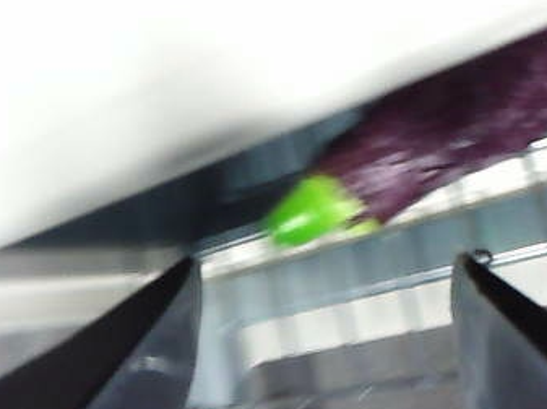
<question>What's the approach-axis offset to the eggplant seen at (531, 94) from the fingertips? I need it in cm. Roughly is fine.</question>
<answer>4</answer>
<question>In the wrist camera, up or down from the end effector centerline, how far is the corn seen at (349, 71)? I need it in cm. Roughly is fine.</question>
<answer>Not visible</answer>
